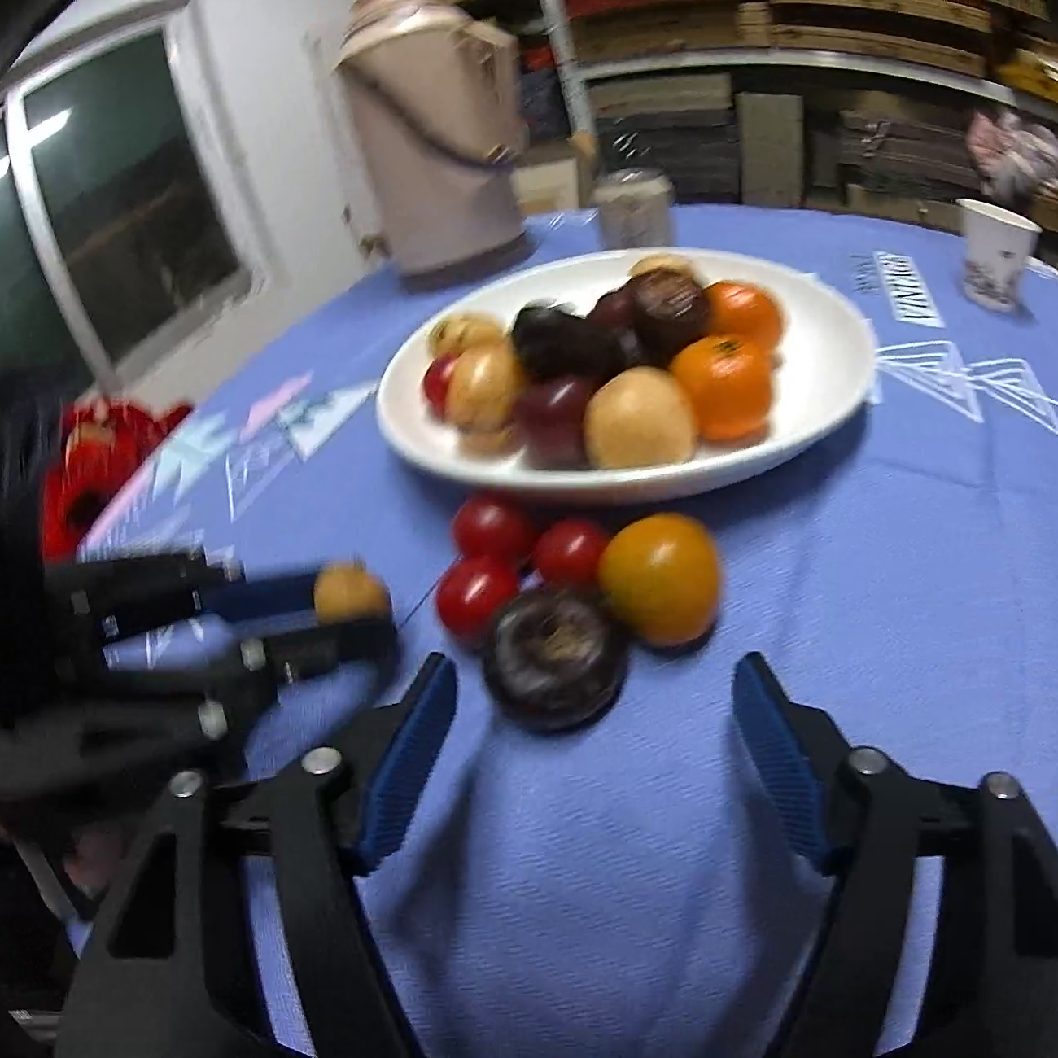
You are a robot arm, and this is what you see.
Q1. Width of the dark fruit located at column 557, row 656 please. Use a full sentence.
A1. The width across the dark fruit located at column 557, row 656 works out to 4.0 cm.

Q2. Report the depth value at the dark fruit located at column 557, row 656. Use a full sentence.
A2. In this image, the depth of the dark fruit located at column 557, row 656 is roughly 13.4 cm.

